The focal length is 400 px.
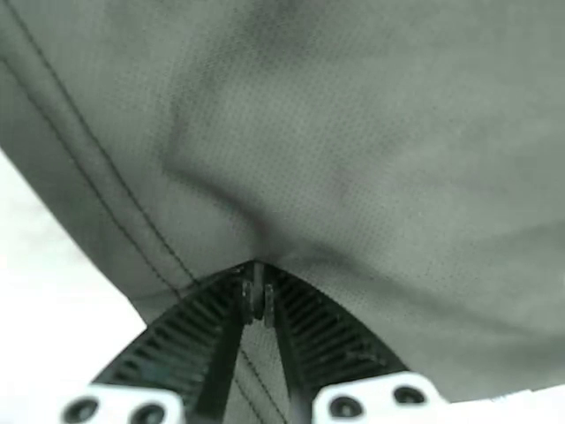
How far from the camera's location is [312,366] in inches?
3.33

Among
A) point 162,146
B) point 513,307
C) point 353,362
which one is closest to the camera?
point 353,362

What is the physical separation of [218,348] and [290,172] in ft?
0.164

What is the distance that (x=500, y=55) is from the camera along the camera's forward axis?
0.112 m

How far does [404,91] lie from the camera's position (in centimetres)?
11.1

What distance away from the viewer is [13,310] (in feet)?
0.435

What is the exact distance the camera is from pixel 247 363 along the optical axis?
0.449ft

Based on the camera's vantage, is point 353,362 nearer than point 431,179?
Yes

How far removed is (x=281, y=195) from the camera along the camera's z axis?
0.373 ft

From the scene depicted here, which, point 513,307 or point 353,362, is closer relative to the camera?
point 353,362

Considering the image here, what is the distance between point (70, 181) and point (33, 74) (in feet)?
0.095

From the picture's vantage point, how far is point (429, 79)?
11.2 centimetres

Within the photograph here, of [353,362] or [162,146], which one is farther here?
[162,146]

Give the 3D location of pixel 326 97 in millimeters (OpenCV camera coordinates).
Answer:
(12, -31, 107)

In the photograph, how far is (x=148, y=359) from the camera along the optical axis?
0.086 meters

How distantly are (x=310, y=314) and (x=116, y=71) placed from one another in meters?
0.078

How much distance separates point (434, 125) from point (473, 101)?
13 mm

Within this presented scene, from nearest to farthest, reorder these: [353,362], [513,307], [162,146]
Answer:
[353,362] → [162,146] → [513,307]

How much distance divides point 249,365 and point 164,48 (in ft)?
0.335

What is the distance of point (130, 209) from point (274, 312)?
0.169 ft

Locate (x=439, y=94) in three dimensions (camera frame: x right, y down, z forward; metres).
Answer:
(0.045, -0.034, 0.114)

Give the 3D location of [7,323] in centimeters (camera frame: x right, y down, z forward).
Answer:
(-9.2, 3.7, 13.4)

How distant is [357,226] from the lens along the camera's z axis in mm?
120
